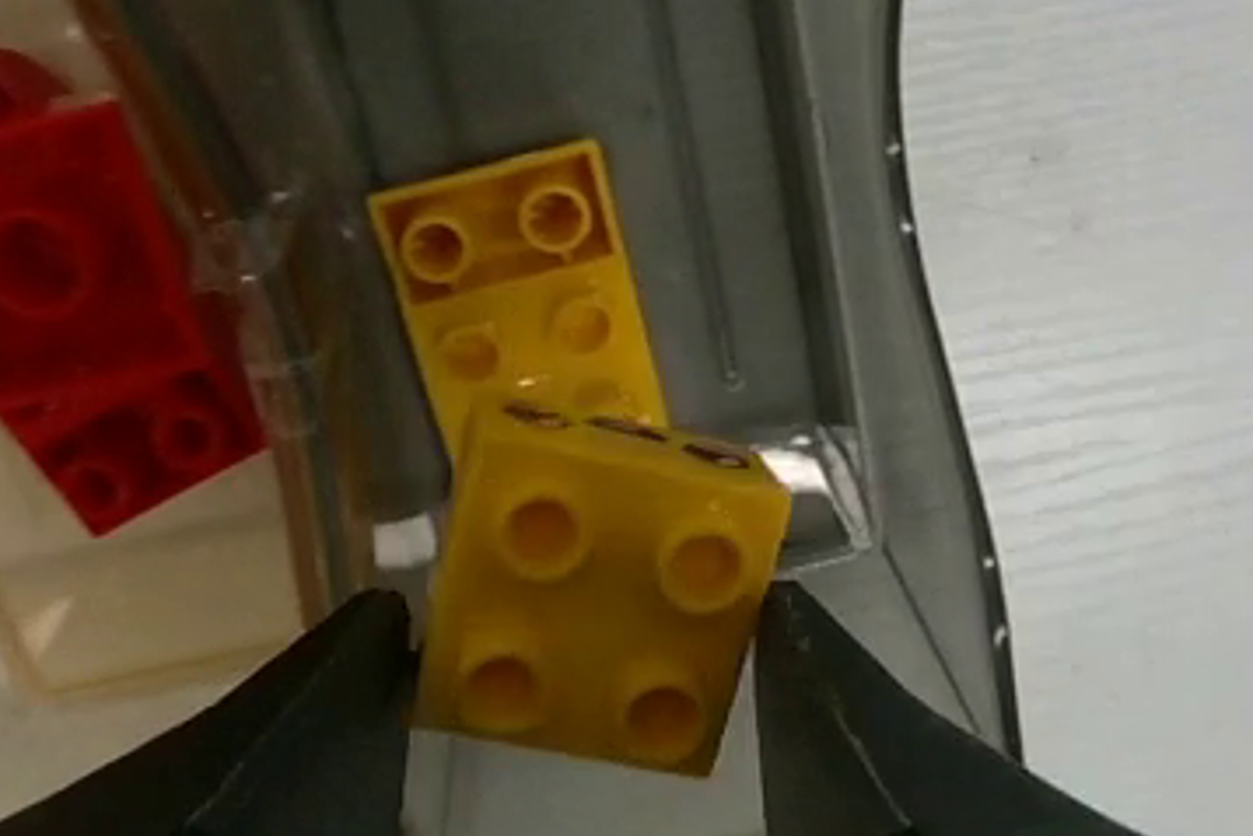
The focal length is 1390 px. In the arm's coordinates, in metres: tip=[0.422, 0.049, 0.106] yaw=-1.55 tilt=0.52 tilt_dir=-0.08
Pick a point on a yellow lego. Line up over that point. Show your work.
Yellow lego: pixel (610, 550)
Where the gripper would land: (581, 615)
Error right in the picture: about 0.003 m
Error up in the picture: about 0.012 m
Picture right, in the arm's axes = (cos(yaw), sin(yaw)) = (cos(-1.55), sin(-1.55)) = (0.021, -1.000)
Picture up, in the arm's axes = (-sin(yaw), cos(yaw)) = (1.000, 0.021)
Move = error right * picture right + error up * picture up = 0.003 * (0.021, -1.000) + 0.012 * (1.000, 0.021) = (0.012, -0.003) m
Goal = tip + move = (0.422, 0.049) + (0.012, -0.003) = (0.434, 0.046) m
Length of the move = sqrt(0.012^2 + (-0.003)^2) = 0.012 m
Lined up before moving (within 0.02 m)? 0.012 < 0.02, so yes
